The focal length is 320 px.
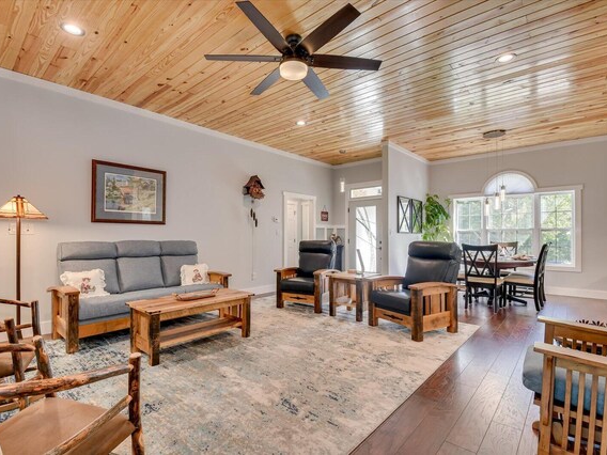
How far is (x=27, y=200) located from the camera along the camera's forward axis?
11.3ft

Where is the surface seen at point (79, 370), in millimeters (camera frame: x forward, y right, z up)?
(2638, -1879, -1195)

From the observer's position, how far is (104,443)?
1183mm

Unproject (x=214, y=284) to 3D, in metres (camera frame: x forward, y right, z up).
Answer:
(4.22, -1.19, -0.76)

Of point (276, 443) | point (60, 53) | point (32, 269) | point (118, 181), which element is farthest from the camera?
point (118, 181)

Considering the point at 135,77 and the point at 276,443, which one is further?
the point at 135,77

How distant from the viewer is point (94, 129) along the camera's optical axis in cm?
397

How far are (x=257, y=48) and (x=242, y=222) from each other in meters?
3.28

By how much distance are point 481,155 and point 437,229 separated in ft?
5.80

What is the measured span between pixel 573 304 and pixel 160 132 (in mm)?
6886

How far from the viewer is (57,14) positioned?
7.97 ft

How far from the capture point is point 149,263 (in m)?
4.16

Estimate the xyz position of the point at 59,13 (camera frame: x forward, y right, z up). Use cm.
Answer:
(241, -188, 165)

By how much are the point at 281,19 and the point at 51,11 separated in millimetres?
1754

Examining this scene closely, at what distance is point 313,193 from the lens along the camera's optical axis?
23.9 ft

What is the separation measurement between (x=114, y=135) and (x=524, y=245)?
7.44 m

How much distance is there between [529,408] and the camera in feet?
7.11

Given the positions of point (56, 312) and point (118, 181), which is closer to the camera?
point (56, 312)

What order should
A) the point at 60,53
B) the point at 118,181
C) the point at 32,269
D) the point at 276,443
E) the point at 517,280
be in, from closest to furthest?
1. the point at 276,443
2. the point at 60,53
3. the point at 32,269
4. the point at 118,181
5. the point at 517,280

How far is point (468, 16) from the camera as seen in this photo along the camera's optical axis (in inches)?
98.0

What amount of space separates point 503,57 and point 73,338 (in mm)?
4868

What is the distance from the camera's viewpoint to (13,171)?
3.38 meters
